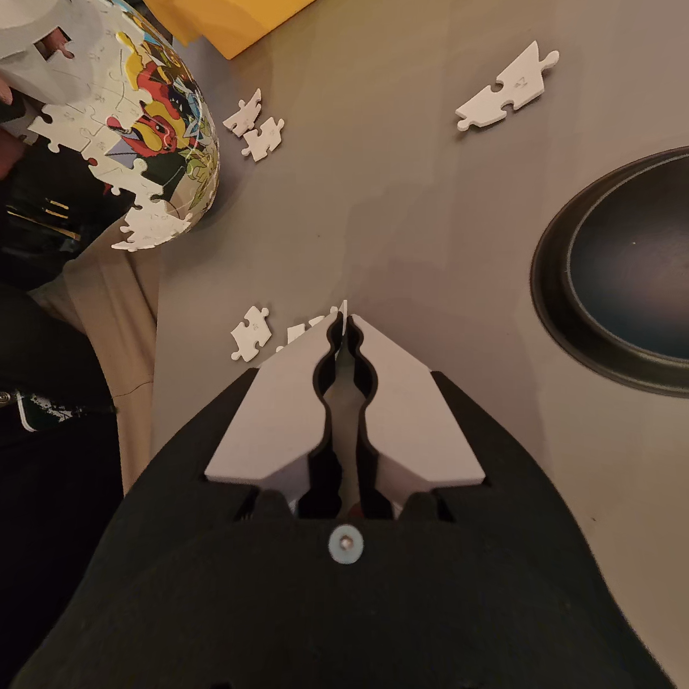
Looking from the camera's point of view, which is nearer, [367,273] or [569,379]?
[569,379]

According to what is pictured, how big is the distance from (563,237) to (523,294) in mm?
25

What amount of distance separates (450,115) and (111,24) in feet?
0.661

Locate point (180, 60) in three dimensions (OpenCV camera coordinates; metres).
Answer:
(-0.091, -0.157, 0.162)

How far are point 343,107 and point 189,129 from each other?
0.095 meters

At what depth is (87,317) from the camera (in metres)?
0.309

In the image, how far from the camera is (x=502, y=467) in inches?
2.61

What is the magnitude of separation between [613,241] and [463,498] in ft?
0.357

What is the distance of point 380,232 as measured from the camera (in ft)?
0.536

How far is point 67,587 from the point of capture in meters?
0.226

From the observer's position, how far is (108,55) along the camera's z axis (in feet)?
0.604

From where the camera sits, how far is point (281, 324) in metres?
0.188

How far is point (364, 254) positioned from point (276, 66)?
184mm

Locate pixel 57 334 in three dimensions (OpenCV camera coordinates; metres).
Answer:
(-0.259, -0.009, 0.265)

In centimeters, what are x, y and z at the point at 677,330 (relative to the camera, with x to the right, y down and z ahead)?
(10.7, -0.5, 9.3)

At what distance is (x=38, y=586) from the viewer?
0.699ft

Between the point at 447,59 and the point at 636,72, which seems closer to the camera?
the point at 636,72

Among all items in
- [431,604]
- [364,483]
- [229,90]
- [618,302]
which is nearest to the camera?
[431,604]

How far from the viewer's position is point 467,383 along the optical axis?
132 mm

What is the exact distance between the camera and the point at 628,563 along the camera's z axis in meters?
0.100

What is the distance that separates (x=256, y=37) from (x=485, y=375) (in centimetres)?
31.3

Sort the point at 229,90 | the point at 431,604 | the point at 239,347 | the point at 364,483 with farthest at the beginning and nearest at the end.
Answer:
the point at 229,90 → the point at 239,347 → the point at 364,483 → the point at 431,604

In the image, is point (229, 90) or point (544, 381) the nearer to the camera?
point (544, 381)
